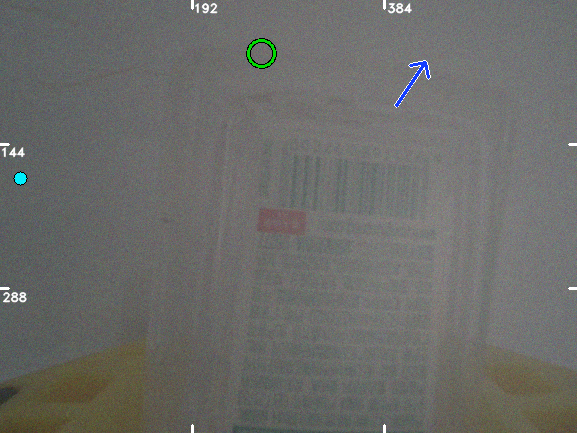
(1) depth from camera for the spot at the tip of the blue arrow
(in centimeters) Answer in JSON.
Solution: {"value_cm": 10.8}
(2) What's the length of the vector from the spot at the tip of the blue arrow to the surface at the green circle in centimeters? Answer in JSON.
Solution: {"value_cm": 5.0}
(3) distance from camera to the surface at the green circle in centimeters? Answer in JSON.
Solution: {"value_cm": 10.1}
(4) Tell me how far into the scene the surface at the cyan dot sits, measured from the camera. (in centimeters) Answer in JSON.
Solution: {"value_cm": 9.4}
